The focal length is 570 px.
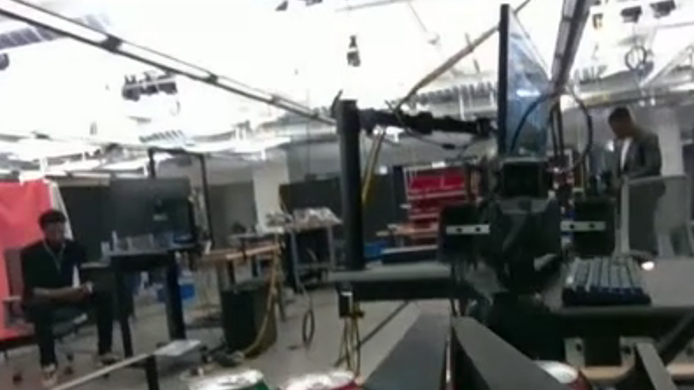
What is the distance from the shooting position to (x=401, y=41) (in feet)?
16.78

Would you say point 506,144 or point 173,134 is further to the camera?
point 173,134

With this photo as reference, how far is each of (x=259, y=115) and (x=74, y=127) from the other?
1.59 metres

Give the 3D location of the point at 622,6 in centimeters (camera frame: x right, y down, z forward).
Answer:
(220.6, -151.0, 448.2)

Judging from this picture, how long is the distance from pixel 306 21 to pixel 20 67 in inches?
96.70

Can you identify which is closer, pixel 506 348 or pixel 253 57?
pixel 506 348

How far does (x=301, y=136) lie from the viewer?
5421mm

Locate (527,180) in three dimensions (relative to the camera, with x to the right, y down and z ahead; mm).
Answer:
(205, -17, 631)

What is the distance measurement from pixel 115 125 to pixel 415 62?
273.8 cm

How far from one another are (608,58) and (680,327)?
178.45 inches

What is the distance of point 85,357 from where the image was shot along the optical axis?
15.305ft

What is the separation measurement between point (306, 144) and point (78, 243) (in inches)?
82.53

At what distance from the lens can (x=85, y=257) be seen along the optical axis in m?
4.62

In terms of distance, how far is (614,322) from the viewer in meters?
0.97

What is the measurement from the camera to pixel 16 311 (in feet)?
15.52

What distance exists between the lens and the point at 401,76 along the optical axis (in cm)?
517.6

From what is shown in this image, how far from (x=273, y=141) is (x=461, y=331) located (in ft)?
17.66

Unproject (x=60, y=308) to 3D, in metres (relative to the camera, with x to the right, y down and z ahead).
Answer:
(-2.243, 0.898, 4.593)

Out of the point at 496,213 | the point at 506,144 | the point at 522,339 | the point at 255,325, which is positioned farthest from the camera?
the point at 255,325

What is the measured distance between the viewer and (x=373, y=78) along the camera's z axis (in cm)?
521.4

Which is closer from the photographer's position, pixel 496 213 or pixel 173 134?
pixel 496 213

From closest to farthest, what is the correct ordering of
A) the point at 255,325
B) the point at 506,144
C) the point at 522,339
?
the point at 522,339, the point at 506,144, the point at 255,325

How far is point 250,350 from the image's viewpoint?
14.955 feet
